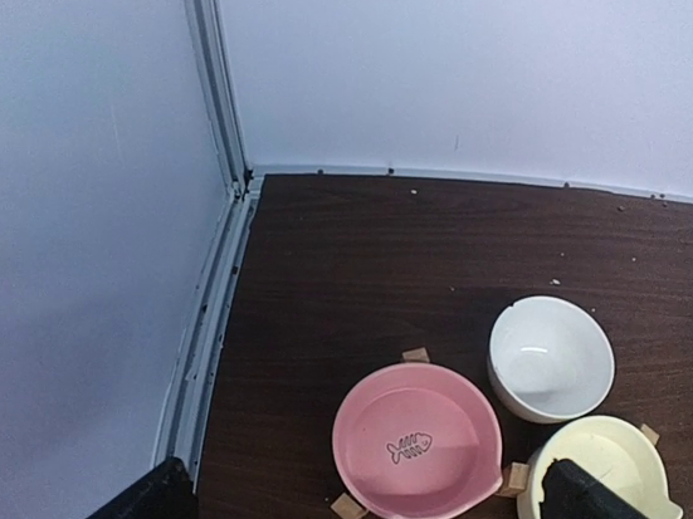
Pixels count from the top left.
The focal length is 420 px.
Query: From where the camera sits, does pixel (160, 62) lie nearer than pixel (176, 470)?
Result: No
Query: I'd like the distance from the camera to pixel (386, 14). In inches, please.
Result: 16.9 in
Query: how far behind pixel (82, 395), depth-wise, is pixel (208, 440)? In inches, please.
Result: 3.1 in
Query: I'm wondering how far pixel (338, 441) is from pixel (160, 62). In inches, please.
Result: 14.8 in
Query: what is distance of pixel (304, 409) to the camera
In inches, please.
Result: 14.2 in
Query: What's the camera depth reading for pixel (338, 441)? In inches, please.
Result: 11.3 in
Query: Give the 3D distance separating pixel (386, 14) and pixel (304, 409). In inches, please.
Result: 16.8 in
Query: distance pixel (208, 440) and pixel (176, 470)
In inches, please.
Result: 11.3 in
